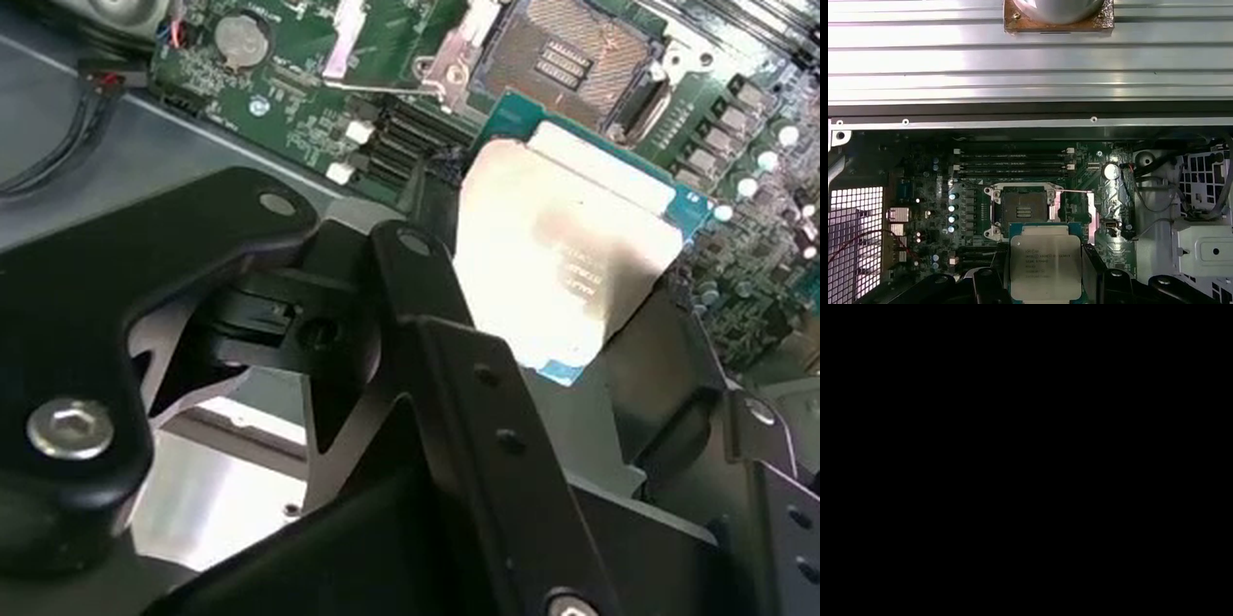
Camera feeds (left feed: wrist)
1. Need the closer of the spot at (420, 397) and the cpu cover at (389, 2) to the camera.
The spot at (420, 397).
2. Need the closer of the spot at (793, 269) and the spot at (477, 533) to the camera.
The spot at (477, 533).
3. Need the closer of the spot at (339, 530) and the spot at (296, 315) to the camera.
The spot at (339, 530).
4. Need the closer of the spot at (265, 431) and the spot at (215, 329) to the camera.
The spot at (215, 329).
